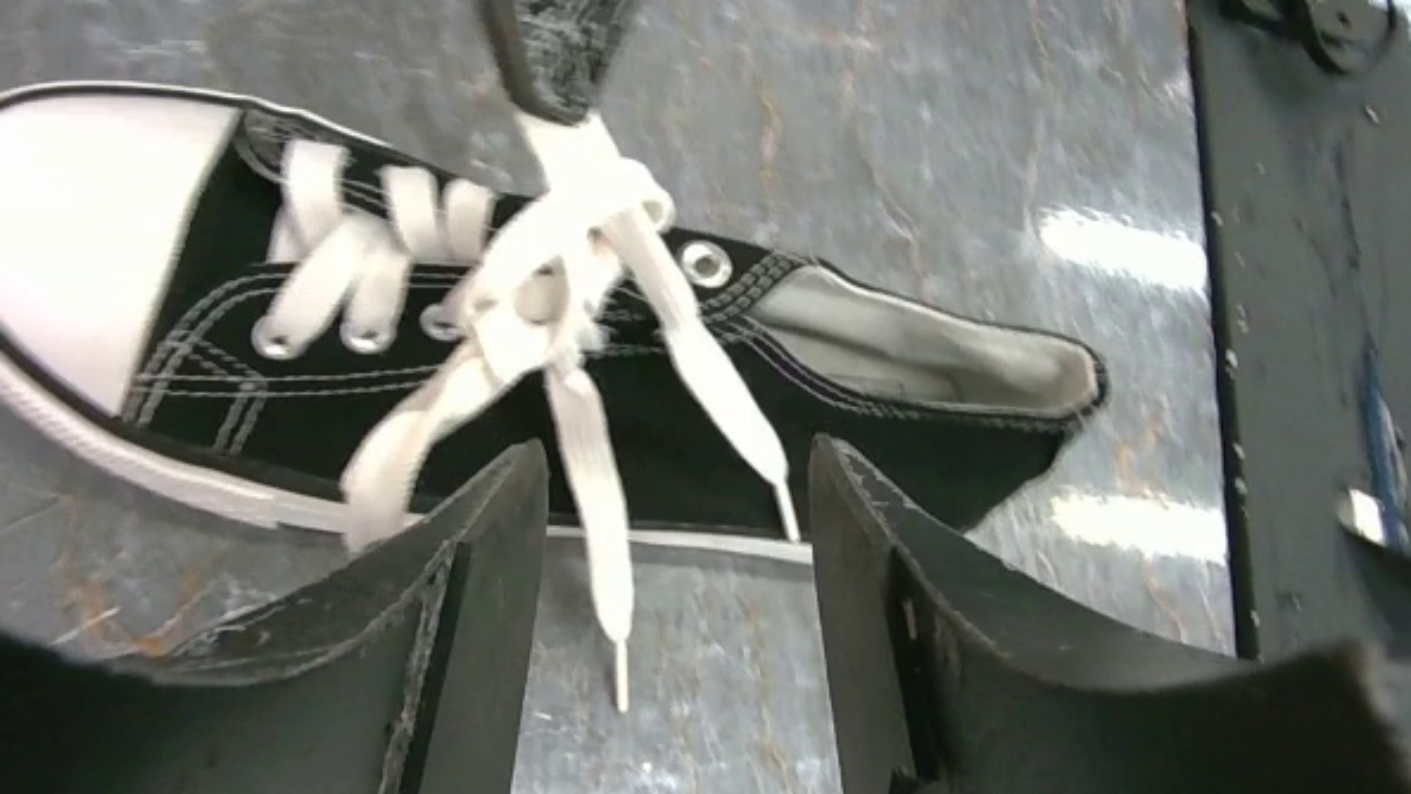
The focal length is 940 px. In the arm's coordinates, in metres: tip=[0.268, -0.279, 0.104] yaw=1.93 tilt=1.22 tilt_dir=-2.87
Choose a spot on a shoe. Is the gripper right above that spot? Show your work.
Shoe: pixel (212, 286)
Spot straight below the gripper: (618, 520)
Offset right in the image ≈ -0.085 m
Offset up in the image ≈ 0.041 m
Image right, in the arm's axes = (cos(yaw), sin(yaw)) = (cos(1.93), sin(1.93)) = (-0.352, 0.936)
Image up, in the arm's axes = (-sin(yaw), cos(yaw)) = (-0.936, -0.352)
Move = offset right × image right + offset up × image up = -0.085 × (-0.352, 0.936) + 0.041 × (-0.936, -0.352) = (-0.008, -0.094) m
Target = tip + move = (0.268, -0.279) + (-0.008, -0.094) = (0.260, -0.373) m
Length of the move = √((-0.008)² + (-0.094)²) = 0.094 m
Lined up (within 0.02 m)? 0.094 ≥ 0.02, so no
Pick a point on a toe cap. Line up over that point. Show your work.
Toe cap: pixel (65, 200)
Spot straight below the gripper: (618, 520)
Offset right in the image ≈ -0.115 m
Offset up in the image ≈ 0.056 m
Image right, in the arm's axes = (cos(yaw), sin(yaw)) = (cos(1.93), sin(1.93)) = (-0.352, 0.936)
Image up, in the arm's axes = (-sin(yaw), cos(yaw)) = (-0.936, -0.352)
Move = offset right × image right + offset up × image up = -0.115 × (-0.352, 0.936) + 0.056 × (-0.936, -0.352) = (-0.012, -0.127) m
Target = tip + move = (0.268, -0.279) + (-0.012, -0.127) = (0.256, -0.406) m
Length of the move = √((-0.012)² + (-0.127)²) = 0.128 m
Lined up before moving (within 0.02 m)? 0.128 ≥ 0.02, so no
